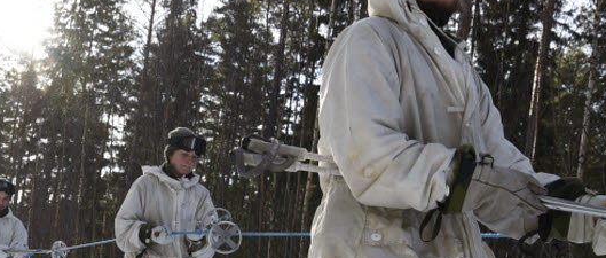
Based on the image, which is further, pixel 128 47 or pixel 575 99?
pixel 128 47

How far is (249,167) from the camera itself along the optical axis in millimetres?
2352

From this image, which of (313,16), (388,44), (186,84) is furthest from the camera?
(186,84)

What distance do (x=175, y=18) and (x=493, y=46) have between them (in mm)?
11222

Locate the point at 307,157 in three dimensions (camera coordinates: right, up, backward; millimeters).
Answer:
(11, -88, -2231)

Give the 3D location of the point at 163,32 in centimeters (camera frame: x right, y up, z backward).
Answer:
(-501, 346, -2584)

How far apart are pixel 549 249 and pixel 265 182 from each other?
7.97 metres

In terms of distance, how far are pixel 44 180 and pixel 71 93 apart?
7.52 meters

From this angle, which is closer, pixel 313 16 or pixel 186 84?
pixel 313 16

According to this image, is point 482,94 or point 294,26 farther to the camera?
point 294,26

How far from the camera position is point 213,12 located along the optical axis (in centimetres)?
2608

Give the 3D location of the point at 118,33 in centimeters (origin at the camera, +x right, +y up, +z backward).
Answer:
(-757, 392, -2940)

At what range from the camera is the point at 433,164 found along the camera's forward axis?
6.02 ft

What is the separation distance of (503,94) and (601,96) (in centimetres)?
217

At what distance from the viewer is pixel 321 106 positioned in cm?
216

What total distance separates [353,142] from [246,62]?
2013 cm

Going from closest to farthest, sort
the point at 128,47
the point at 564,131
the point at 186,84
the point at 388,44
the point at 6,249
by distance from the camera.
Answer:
the point at 388,44 < the point at 6,249 < the point at 564,131 < the point at 186,84 < the point at 128,47

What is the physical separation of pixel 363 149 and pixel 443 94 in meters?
0.44

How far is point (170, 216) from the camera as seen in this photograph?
623cm

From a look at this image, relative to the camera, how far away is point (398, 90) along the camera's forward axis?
212 centimetres

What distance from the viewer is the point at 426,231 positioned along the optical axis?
199cm

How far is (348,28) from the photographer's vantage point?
2.31m

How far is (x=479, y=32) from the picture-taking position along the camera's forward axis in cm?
1861
